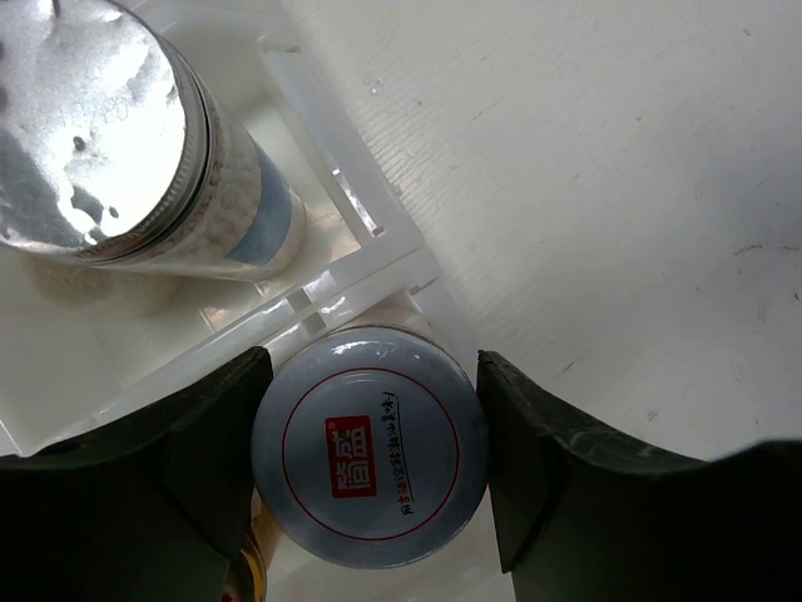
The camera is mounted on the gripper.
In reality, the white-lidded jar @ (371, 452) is 5.4 cm wide.
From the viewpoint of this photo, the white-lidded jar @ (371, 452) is 11.1 cm away.
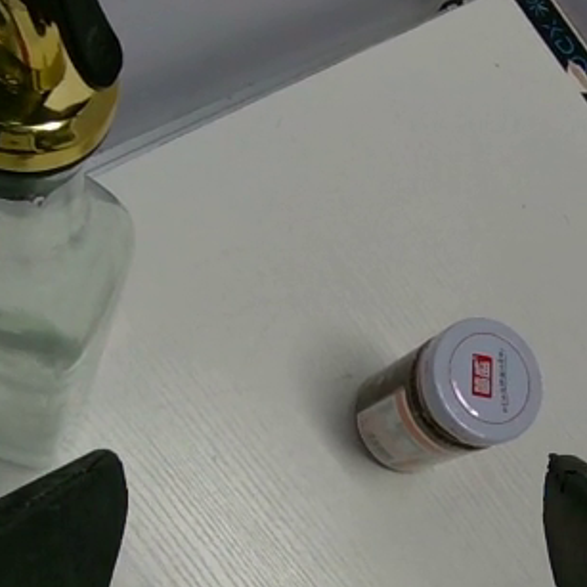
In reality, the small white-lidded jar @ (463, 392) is 5.4 cm wide.
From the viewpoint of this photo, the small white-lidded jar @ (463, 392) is 34.6 cm away.
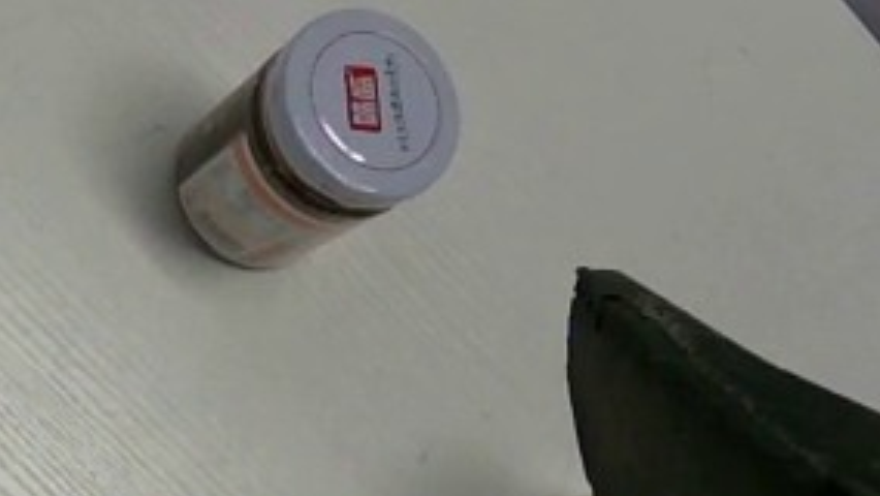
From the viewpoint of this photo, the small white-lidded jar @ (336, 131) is 35.8 cm away.
